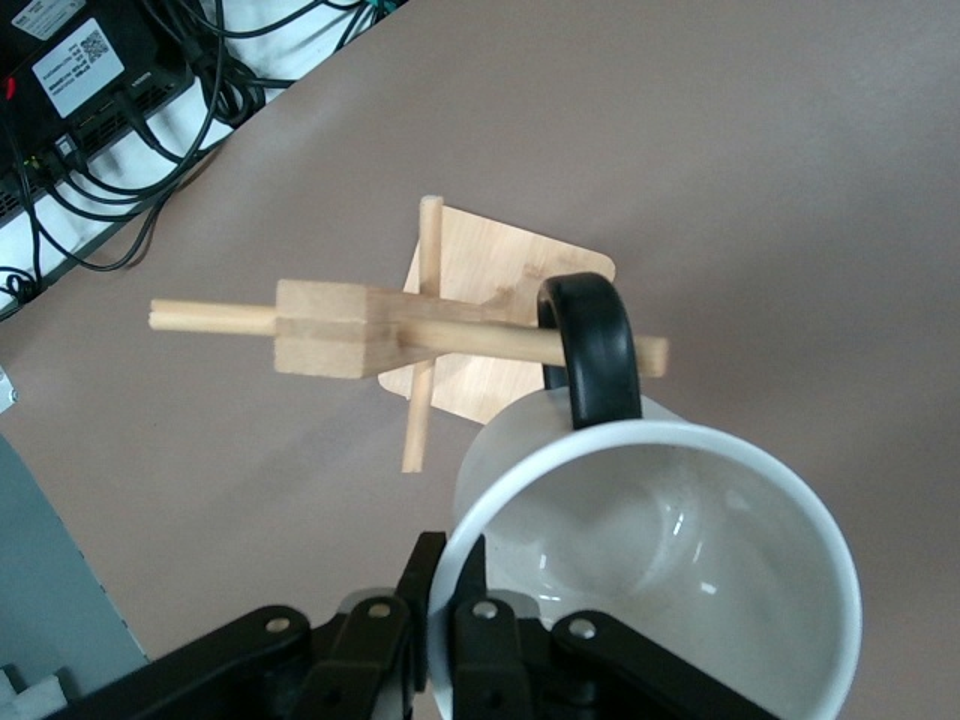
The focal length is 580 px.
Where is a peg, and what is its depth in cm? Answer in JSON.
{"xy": [516, 342], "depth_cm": 16.4}
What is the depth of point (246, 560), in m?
0.54
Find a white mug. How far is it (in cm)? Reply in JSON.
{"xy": [660, 585], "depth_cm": 18.8}
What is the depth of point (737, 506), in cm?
16.6
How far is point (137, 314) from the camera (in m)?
0.54
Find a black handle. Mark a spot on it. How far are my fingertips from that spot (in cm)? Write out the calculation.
Where the fingertips would meet: at (448, 585), depth ≈ 16.4 cm
Black handle: at (594, 348), depth ≈ 13.0 cm
Ahead = object depth - fingertip depth = 13.0 - 16.4 = -3.4 cm
Right of the fingertips ≈ 3.5 cm
Down from the fingertips ≈ -6.6 cm
Straight-line distance = sqrt(ahead^2 + right^2 + down^2) = sqrt((-3.4)^2 + 3.5^2 + (-6.6)^2) = 8.2 cm
